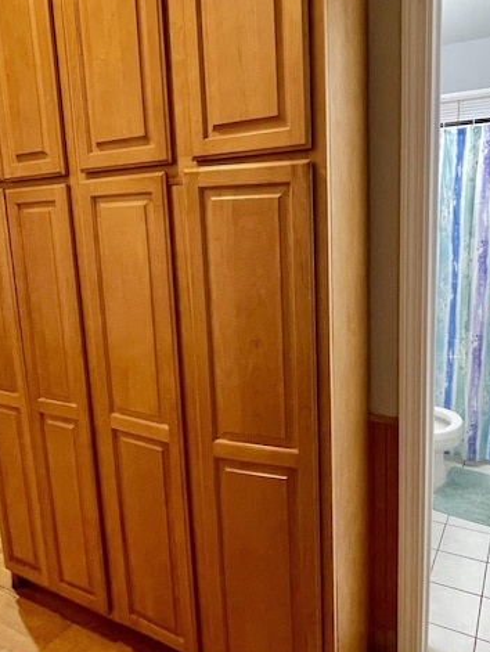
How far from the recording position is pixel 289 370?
1110mm

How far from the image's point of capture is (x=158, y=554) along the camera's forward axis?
4.93ft

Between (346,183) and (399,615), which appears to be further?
(399,615)

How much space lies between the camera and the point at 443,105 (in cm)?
270

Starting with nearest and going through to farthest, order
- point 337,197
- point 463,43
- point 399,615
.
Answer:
point 337,197 → point 399,615 → point 463,43

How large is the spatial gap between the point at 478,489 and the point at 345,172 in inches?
83.5

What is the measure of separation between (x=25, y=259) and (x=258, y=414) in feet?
3.07

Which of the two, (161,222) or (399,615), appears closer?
(161,222)

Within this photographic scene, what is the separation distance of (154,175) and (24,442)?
1099mm

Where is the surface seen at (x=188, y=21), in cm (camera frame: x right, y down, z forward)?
(-12, -72, 108)

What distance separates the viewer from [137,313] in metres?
1.35

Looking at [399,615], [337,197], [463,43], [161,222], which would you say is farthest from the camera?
[463,43]

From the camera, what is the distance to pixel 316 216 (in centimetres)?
101

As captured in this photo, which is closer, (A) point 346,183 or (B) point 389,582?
(A) point 346,183

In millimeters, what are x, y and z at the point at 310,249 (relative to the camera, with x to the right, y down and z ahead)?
(155, -174, 1019)

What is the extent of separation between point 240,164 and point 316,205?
21 centimetres

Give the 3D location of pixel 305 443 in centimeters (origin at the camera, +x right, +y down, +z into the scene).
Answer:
(16, 28, 113)

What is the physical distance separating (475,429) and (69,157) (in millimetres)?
2514

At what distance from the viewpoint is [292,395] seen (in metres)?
1.12

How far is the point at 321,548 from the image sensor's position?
118 centimetres

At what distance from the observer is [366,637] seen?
1514 millimetres

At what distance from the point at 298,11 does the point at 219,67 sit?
0.22 m

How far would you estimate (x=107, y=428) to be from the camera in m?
1.52
